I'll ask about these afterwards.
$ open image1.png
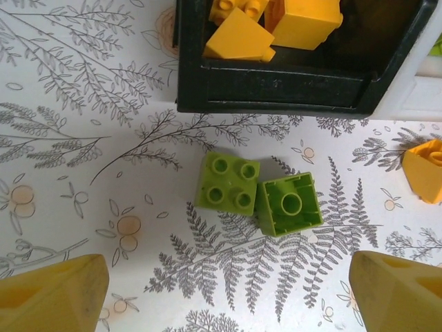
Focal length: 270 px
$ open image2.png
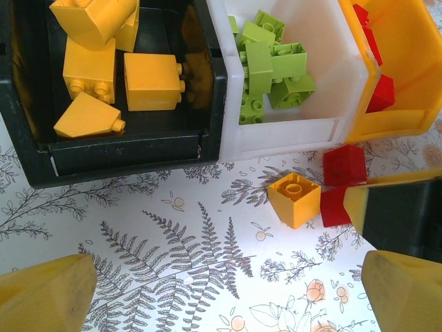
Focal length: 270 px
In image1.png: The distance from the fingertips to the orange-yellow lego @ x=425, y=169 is 0.17 m.
